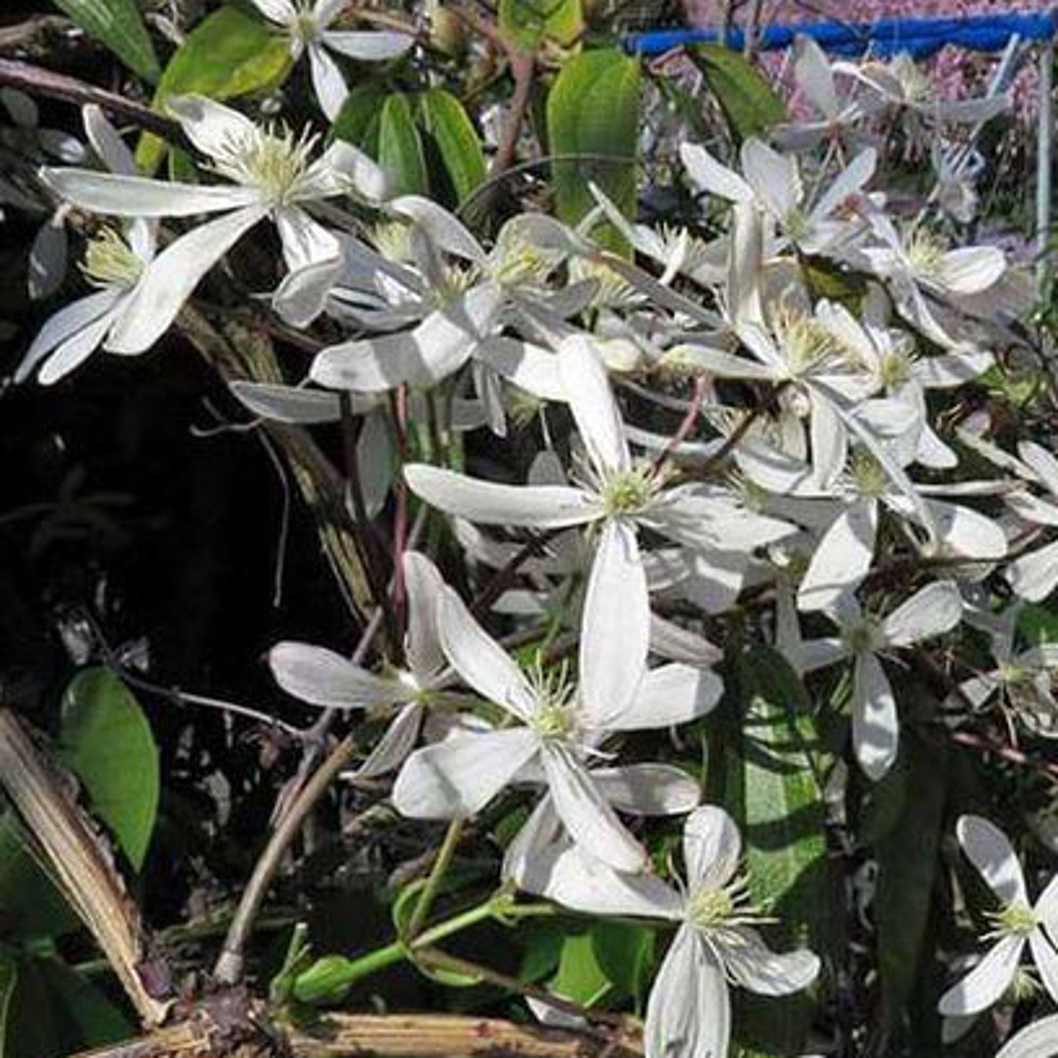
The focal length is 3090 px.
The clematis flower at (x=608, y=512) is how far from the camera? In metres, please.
About 0.522 metres from the camera.
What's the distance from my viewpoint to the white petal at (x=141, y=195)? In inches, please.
Its depth is about 21.7 inches.
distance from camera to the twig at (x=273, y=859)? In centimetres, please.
The camera is 55.0 centimetres from the twig at (x=273, y=859).
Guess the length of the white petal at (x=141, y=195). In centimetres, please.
My estimate is 3.7 centimetres.
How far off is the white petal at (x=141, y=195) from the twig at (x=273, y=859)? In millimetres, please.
Just about 121 millimetres.
